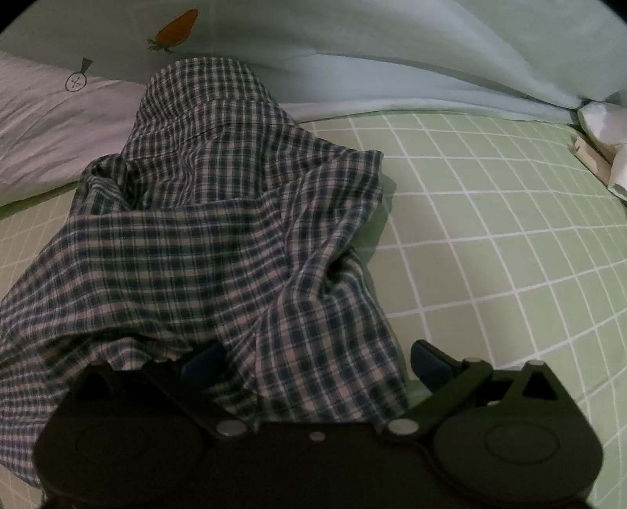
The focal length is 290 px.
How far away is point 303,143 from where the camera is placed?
209 millimetres

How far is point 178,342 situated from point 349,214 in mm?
120

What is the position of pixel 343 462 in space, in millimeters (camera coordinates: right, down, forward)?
(4, 36, 45)

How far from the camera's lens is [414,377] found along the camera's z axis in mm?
133

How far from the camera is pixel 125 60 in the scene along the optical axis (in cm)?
18.2

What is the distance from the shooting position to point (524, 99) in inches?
10.86

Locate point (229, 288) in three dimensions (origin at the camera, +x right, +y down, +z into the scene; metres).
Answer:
(-0.049, 0.010, 0.152)

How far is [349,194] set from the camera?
18.1cm

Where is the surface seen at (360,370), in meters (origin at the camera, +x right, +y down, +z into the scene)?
(0.019, 0.047, 0.130)

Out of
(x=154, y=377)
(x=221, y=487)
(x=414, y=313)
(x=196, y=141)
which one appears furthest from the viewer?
(x=196, y=141)

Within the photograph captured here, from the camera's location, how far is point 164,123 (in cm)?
20.3

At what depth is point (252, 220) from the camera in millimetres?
165

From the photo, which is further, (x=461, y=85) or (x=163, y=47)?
(x=461, y=85)

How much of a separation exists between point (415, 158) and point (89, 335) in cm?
26.2

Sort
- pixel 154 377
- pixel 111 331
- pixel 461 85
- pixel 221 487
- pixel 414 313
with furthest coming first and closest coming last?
1. pixel 461 85
2. pixel 414 313
3. pixel 111 331
4. pixel 154 377
5. pixel 221 487

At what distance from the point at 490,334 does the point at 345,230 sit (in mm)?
104

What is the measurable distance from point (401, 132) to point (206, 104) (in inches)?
6.88

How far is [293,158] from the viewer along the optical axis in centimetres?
19.9

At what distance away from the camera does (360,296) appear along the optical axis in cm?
14.5

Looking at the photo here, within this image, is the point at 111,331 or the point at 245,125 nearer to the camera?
the point at 111,331

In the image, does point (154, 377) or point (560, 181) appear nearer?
point (154, 377)

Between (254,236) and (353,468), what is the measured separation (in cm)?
13.7

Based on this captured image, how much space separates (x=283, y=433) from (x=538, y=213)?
0.255 meters
